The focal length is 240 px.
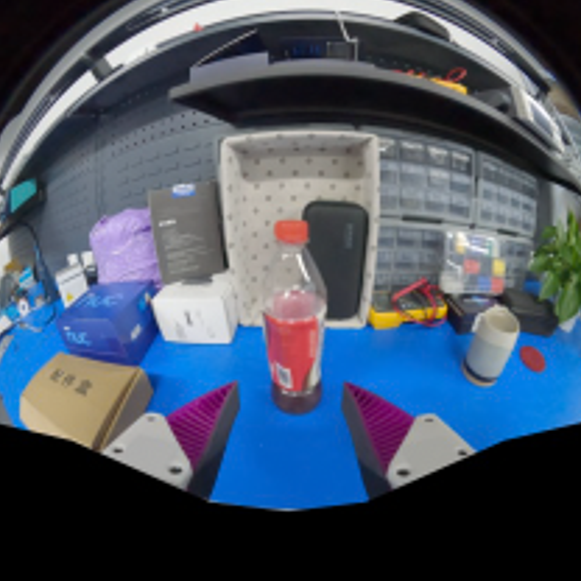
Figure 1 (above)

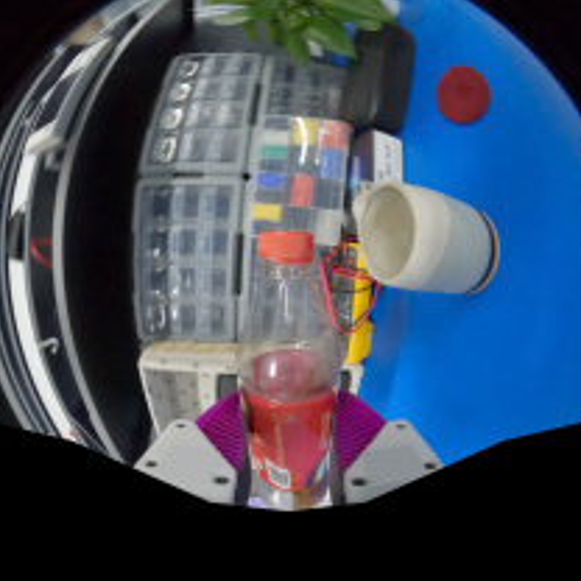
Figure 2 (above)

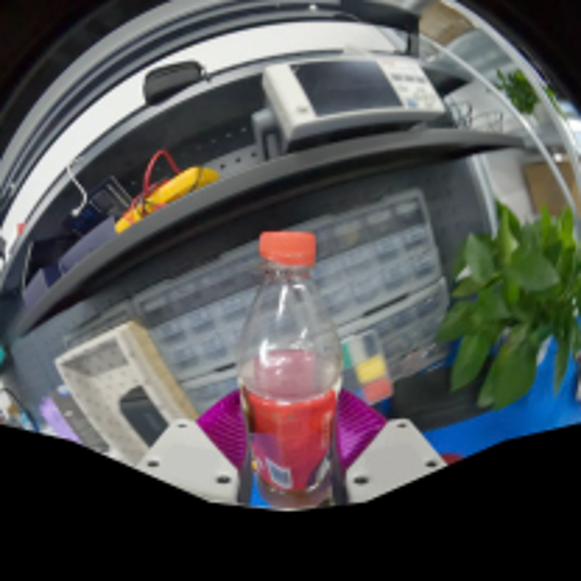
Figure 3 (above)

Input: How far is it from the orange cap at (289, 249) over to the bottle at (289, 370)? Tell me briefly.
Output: Somewhere around 49mm.
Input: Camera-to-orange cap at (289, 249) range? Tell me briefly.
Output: Approximately 99mm.
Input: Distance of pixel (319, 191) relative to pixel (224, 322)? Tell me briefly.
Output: It's about 340mm.
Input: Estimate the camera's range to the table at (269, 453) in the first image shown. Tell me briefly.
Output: Close to 239mm.
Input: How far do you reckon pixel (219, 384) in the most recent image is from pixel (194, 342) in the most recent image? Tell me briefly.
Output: approx 93mm
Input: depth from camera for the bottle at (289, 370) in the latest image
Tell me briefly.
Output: 95mm or so.
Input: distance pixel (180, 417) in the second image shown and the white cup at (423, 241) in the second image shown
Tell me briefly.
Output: Around 494mm.
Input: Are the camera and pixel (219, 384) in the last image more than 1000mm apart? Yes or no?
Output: No.
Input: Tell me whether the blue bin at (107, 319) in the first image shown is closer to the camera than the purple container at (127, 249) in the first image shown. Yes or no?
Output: Yes.
